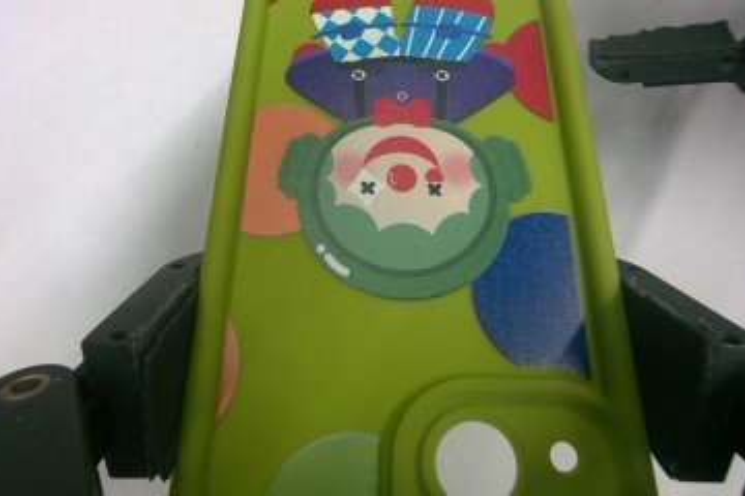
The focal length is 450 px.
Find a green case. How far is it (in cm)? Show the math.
Pixel: (412, 364)
Edges: (207, 248), (611, 248)
Apparent size = 611 - 207 = 404 px
Real size ≈ 6.7 cm
Depth = focal length * real size / apparent size = 450 * 6.7 / 404 = 7.5 cm
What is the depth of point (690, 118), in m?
0.197
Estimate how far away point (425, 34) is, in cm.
9.3
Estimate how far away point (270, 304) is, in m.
0.073
